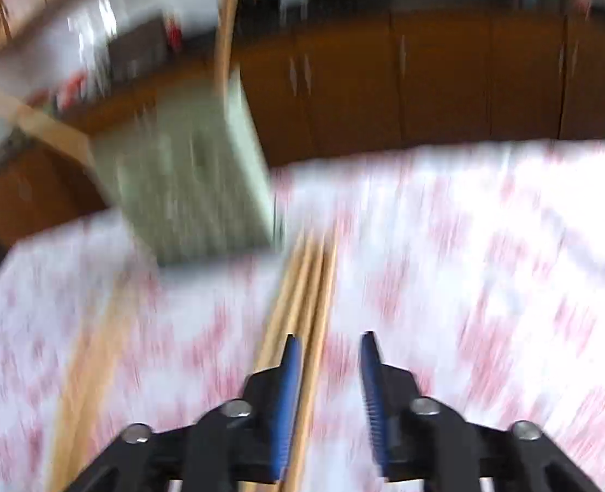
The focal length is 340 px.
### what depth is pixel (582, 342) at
I'd say 0.156 meters.

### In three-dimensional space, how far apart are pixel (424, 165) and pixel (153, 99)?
It comes to 1.351 meters.

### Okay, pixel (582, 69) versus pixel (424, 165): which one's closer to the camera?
It's pixel (424, 165).

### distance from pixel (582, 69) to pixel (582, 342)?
About 1.556 meters, straight-line.

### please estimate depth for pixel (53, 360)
Around 0.256 meters.

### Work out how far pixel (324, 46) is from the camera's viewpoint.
The depth is 1.120 meters.

